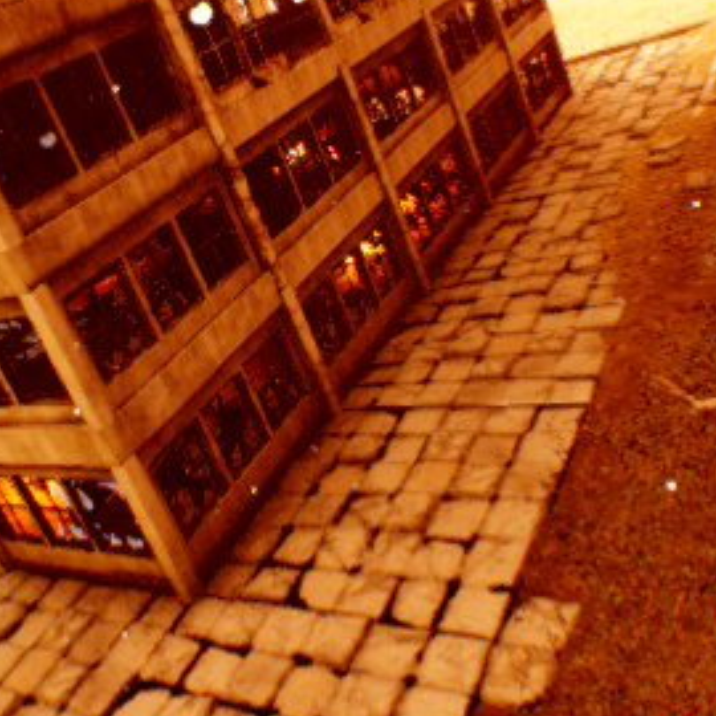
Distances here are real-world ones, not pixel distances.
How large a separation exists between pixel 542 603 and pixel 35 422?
7884 mm

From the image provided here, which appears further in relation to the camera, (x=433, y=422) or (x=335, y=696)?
(x=433, y=422)

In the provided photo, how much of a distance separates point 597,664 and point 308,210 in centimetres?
1005

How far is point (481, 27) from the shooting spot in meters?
26.7

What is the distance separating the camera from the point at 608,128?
26942 millimetres

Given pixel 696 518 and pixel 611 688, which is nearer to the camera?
pixel 611 688

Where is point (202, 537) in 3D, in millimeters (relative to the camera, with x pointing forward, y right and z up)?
(14201, -2629, -2878)

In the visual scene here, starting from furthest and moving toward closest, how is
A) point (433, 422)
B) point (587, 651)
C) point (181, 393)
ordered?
1. point (433, 422)
2. point (181, 393)
3. point (587, 651)

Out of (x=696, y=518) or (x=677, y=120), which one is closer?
(x=696, y=518)

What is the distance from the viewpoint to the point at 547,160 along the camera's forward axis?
2643 cm

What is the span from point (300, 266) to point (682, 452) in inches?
294

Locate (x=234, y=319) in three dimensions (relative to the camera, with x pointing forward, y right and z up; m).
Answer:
(15.00, -2.25, 0.74)

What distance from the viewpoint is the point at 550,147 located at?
2746 centimetres

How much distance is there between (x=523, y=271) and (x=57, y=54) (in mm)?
11966

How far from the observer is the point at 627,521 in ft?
40.6

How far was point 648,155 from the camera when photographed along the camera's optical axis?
23328 millimetres

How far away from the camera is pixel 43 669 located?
13.5 m

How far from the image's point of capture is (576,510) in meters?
12.9

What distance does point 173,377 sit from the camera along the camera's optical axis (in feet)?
44.7

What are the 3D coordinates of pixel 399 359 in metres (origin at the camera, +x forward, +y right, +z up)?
(18.54, 0.77, 0.07)

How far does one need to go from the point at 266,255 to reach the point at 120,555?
588cm

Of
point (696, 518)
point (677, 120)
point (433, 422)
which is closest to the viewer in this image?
point (696, 518)

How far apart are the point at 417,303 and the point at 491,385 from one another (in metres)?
4.89
